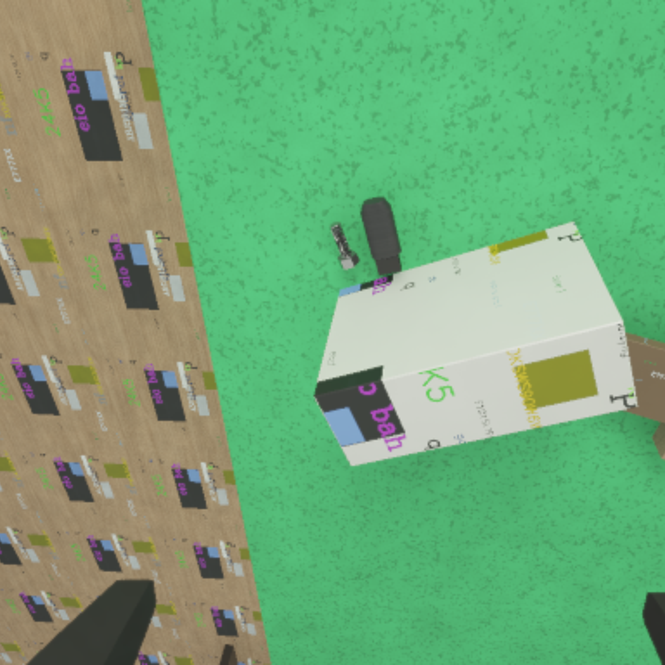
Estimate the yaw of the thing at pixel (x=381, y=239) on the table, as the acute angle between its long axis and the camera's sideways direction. 74°
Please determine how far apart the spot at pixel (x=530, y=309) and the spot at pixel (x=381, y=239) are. 4 inches
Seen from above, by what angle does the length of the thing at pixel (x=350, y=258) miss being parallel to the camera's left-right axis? 69°
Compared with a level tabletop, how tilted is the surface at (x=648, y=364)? 11°
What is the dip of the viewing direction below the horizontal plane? 55°
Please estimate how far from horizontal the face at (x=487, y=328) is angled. 90°
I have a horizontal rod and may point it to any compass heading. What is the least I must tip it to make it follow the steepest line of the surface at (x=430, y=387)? 0°
